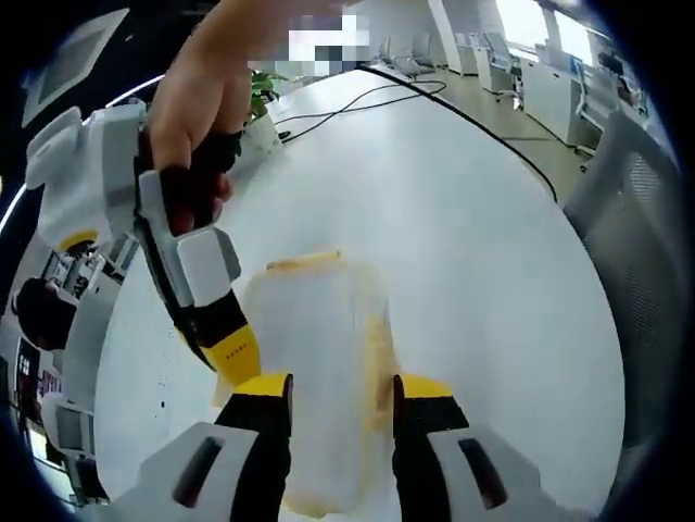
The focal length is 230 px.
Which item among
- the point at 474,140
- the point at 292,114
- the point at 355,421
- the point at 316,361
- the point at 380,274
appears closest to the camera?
the point at 355,421

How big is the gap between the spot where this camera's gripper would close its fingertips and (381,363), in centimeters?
7.1

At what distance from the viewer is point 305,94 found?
97.9 cm

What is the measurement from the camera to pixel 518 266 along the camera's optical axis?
6.90 inches

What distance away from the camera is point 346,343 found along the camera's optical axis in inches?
7.89

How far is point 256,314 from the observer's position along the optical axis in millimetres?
253

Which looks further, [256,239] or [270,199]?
[270,199]

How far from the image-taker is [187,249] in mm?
78

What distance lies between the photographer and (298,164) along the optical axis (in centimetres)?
42.8

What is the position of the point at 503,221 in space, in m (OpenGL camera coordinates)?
(0.176, 0.053, -0.206)

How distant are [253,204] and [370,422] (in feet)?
1.299

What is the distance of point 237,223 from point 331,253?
229 mm

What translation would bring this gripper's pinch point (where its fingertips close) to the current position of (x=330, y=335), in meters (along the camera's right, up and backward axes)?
(-0.010, -0.011, -0.085)

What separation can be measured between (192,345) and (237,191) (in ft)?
1.427

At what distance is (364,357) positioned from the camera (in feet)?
0.615

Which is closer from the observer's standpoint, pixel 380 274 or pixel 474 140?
pixel 380 274

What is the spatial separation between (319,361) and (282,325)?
6.0 centimetres

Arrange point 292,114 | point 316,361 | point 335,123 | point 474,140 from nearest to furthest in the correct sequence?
point 316,361 < point 474,140 < point 335,123 < point 292,114

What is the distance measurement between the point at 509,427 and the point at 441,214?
22.6cm

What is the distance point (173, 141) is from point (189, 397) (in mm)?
299

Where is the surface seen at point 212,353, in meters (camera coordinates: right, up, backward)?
(-0.065, -0.041, -0.094)

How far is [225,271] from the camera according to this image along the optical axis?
0.094m

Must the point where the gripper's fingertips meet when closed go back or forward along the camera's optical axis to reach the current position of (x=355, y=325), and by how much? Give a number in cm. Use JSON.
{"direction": "forward", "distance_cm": 8.3}

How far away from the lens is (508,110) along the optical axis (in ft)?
5.436

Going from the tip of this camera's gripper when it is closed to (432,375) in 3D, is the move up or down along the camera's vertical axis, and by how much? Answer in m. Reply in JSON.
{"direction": "down", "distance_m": 0.033}

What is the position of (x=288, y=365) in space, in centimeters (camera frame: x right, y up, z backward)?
(-5.4, -9.3, -20.5)

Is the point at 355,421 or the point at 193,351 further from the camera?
the point at 355,421
